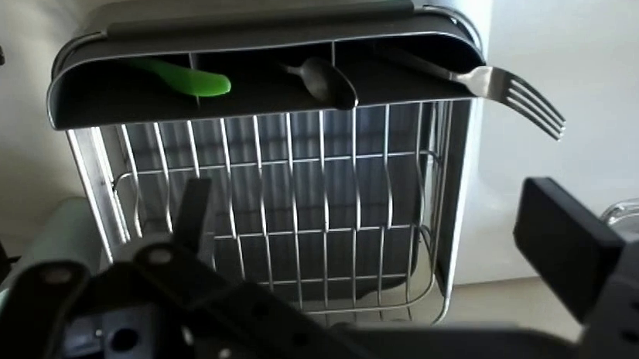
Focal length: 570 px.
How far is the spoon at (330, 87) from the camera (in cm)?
40.2
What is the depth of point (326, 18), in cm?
38.7
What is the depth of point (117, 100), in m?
0.41
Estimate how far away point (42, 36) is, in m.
0.53
